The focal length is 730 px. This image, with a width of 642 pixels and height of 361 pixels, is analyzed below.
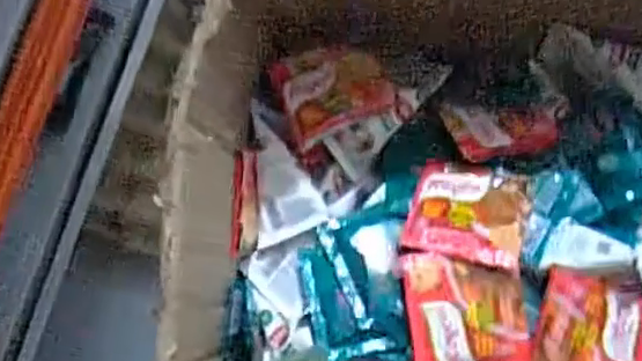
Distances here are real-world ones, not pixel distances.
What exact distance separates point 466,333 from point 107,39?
0.355 meters

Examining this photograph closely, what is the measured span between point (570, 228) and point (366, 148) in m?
0.152

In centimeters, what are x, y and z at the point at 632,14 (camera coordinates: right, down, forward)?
(22.4, -12.0, 51.7)

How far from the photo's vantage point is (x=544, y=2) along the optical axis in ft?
1.742

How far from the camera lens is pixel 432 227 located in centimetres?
48.6

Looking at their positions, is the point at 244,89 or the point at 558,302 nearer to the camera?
the point at 558,302

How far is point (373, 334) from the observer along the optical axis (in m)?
0.486

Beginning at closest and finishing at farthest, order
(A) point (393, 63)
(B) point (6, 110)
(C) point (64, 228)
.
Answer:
1. (B) point (6, 110)
2. (A) point (393, 63)
3. (C) point (64, 228)

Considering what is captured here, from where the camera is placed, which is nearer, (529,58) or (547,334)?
(547,334)

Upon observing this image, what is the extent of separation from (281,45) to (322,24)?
32 millimetres

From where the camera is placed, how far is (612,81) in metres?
0.526

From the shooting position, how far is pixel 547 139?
51.9cm

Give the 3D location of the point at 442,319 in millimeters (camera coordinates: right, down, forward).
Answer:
(79, 90, 469)

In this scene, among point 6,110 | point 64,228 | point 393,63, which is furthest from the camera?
point 64,228

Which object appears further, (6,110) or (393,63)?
(393,63)

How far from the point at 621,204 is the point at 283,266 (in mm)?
240

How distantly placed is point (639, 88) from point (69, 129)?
43.2 cm

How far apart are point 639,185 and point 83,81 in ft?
1.372

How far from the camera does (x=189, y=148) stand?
399 mm

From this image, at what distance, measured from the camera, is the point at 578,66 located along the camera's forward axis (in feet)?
1.736

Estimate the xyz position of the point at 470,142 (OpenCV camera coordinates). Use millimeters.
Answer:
(105, -26, 507)

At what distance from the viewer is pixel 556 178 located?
51.2cm

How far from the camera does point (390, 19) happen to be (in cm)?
51.0
